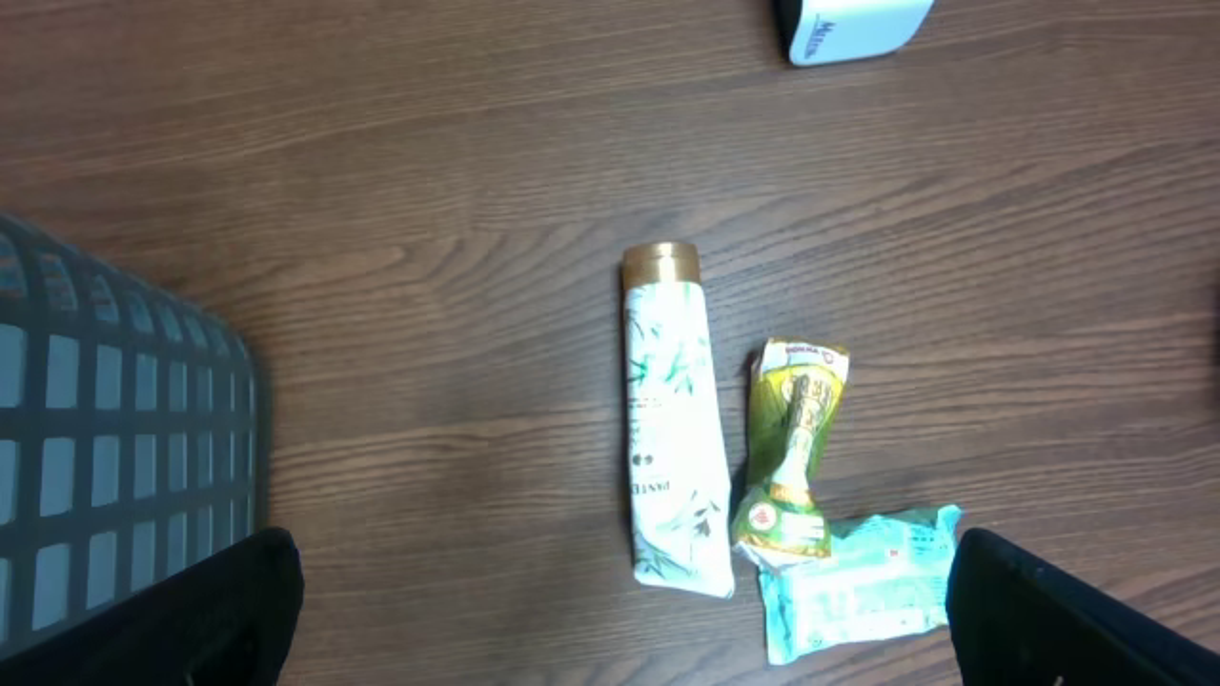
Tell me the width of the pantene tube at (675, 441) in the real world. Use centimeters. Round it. 5 cm
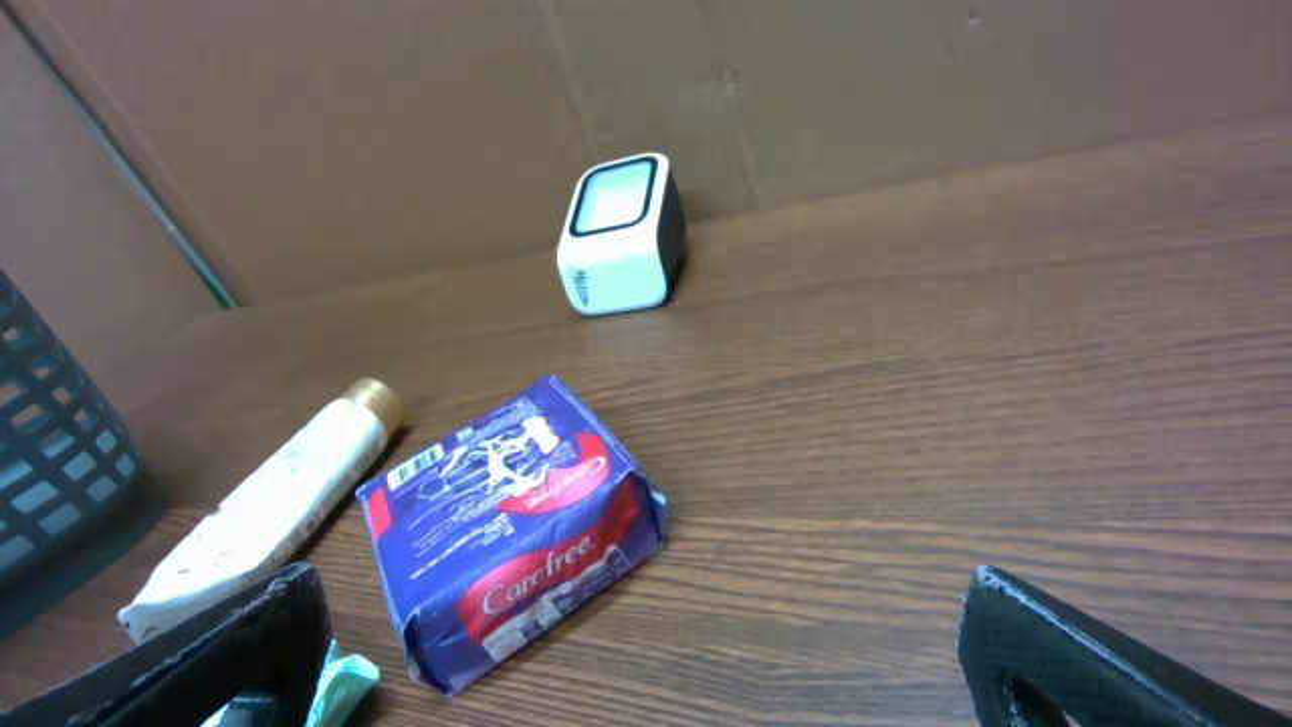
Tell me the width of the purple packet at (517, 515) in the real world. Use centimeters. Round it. 12 cm
